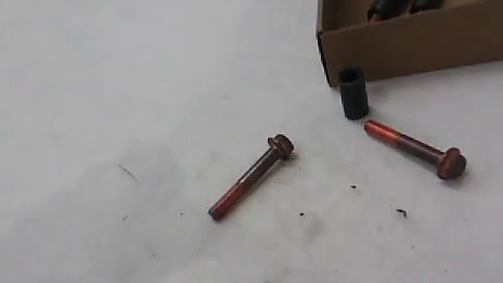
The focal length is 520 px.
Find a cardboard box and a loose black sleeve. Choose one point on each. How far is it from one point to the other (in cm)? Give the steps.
Cardboard box: pixel (437, 39), depth ≈ 36.7 cm
Loose black sleeve: pixel (353, 91), depth ≈ 35.6 cm
Difference across the image ≈ 7.1 cm
Depth difference = 36.7 - 35.6 = 1.1 cm
Distance = √(difference across the image² + depth difference²) = √(7.1² + 1.1²) = 7.2 cm
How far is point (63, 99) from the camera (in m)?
0.48
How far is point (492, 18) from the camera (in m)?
0.35
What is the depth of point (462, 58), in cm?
37.4
